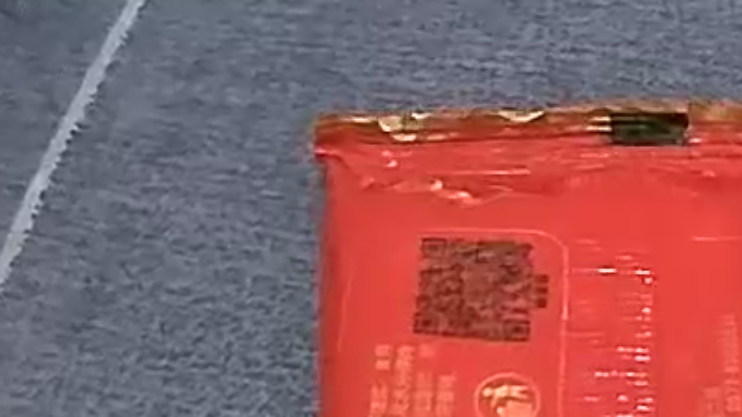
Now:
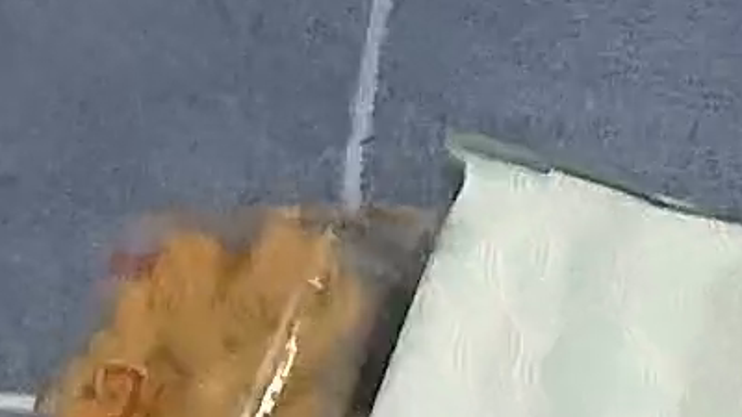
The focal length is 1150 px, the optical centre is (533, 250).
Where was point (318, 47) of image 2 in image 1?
out of view
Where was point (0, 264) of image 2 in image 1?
out of view
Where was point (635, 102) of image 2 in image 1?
out of view
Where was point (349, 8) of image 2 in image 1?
out of view
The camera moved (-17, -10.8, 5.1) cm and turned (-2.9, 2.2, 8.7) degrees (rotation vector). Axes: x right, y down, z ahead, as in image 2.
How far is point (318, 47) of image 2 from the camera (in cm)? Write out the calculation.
In image 1: out of view, so can't triangulate
Estimated depth: about 18.4 cm
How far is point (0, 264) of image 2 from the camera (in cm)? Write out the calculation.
In image 1: out of view, so can't triangulate
Estimated depth: about 16.9 cm
